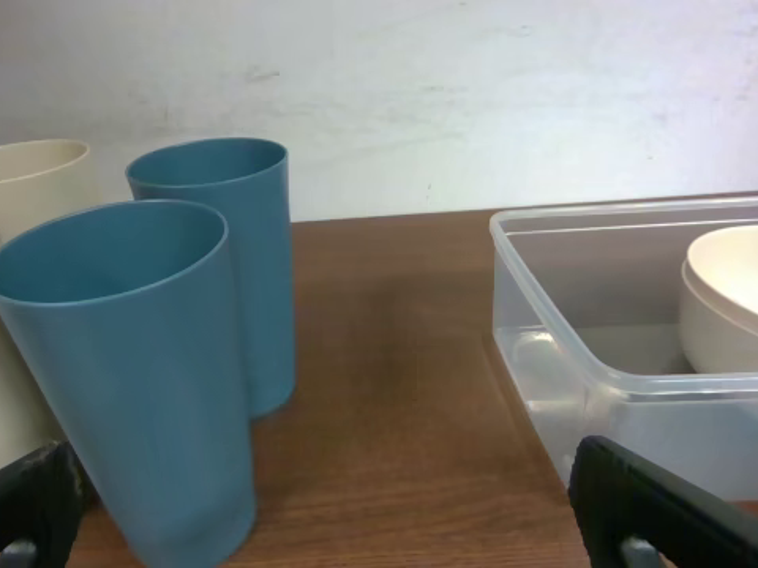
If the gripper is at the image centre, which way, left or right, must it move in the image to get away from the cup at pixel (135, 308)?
right
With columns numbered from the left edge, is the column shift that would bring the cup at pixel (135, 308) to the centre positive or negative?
positive
